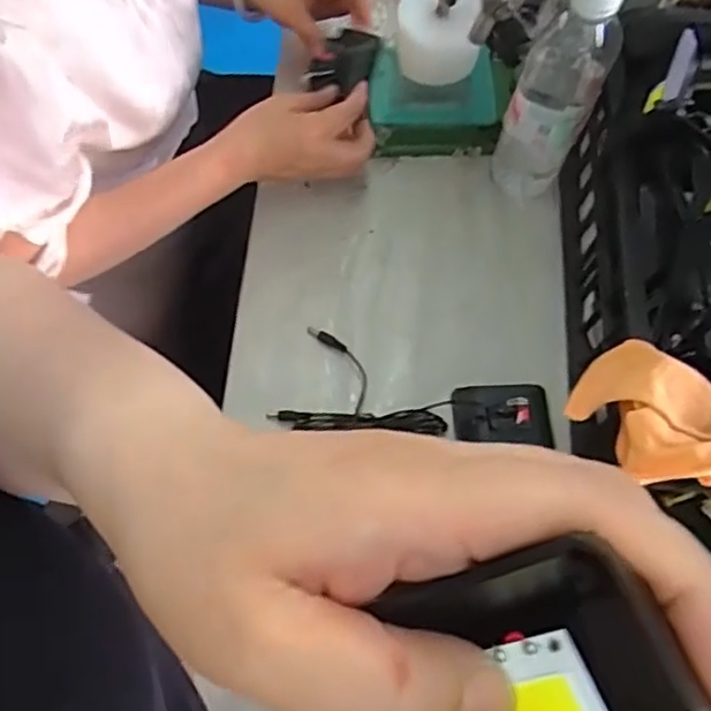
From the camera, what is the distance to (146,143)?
0.66 m

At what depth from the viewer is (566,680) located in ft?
0.47

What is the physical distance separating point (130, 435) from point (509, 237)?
0.60m

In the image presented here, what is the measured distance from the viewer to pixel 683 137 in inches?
21.77

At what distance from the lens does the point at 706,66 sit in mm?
561

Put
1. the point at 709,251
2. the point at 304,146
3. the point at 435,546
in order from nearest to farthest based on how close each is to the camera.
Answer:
the point at 435,546, the point at 709,251, the point at 304,146

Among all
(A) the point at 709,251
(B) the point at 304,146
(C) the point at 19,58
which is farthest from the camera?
(B) the point at 304,146

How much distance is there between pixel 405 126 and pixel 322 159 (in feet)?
0.39

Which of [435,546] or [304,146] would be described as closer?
[435,546]

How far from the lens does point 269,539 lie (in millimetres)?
140

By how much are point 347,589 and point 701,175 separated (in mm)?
508

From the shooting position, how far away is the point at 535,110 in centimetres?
61.3

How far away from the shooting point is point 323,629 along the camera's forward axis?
5.48 inches

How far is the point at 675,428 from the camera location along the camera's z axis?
477 mm

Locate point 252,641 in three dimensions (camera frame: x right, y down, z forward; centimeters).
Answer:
(-2.1, 5.5, 13.7)

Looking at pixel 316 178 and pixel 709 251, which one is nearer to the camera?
pixel 709 251

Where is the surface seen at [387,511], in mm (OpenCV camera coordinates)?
(5, 29, 135)

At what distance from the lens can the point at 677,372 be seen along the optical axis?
496 mm

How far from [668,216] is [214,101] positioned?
0.65m

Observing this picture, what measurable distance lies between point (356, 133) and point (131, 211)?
0.762 ft

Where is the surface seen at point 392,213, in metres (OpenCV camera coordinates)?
(0.032, -0.145, 0.726)

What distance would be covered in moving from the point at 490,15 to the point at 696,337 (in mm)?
279

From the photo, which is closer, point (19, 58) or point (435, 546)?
point (435, 546)
